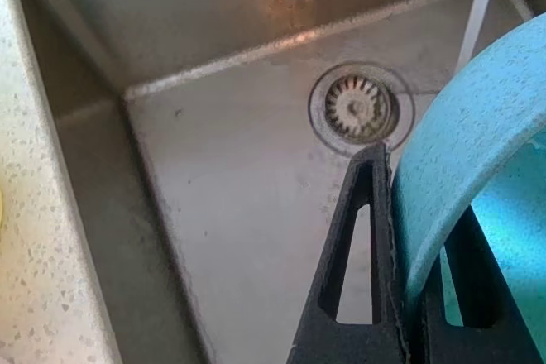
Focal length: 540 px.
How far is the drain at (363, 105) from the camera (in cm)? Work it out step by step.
True size ≈ 12.1 cm
Opposite edges: (309, 115), (411, 98)
Apparent size = √((411 − 309)² + (115 − 98)²) = 103 px
Distance = focal length × true size / apparent size = 540 × 12.1 / 103 = 63.4 cm
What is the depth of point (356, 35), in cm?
64.7
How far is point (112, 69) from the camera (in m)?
0.543
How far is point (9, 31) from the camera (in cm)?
35.9
